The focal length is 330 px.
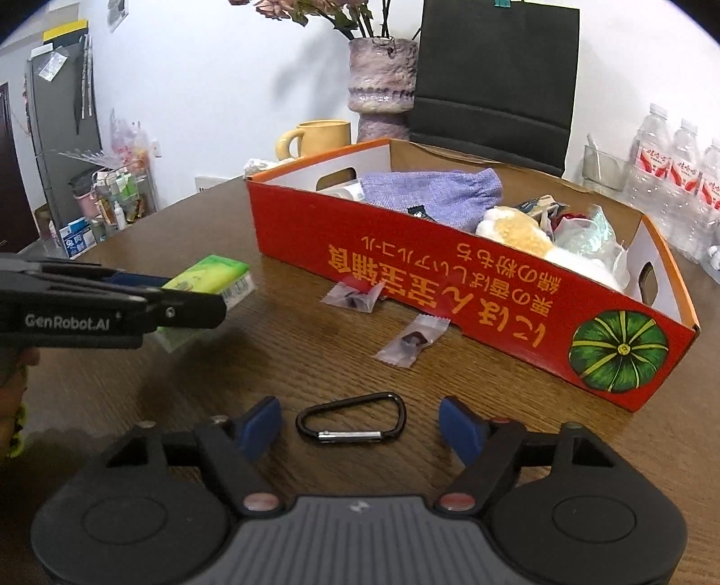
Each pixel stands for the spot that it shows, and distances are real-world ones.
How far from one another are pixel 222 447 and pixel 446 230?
149mm

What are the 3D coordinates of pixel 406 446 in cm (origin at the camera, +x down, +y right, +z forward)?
(5.9, 2.2, 15.2)

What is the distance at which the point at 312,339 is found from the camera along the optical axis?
20.7cm

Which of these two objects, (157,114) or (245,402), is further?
(157,114)

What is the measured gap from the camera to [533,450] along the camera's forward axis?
8.1 centimetres

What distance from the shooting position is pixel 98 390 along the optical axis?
0.560ft

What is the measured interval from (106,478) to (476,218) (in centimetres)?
30.6

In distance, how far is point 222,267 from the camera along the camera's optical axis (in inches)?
7.17

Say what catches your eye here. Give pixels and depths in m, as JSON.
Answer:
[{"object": "wall", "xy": [225, 83], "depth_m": 0.793}]

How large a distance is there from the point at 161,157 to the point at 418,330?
1641mm

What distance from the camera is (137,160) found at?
1282 millimetres

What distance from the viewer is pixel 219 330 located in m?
0.215

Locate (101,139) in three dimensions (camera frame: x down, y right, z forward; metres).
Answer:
(-1.244, -1.748, 1.486)

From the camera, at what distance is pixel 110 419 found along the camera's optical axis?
15.5cm

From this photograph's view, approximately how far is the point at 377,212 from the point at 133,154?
1.775 meters

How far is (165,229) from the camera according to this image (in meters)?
0.363

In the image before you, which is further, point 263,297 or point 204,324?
point 263,297

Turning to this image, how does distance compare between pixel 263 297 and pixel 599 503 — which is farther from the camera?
pixel 263 297
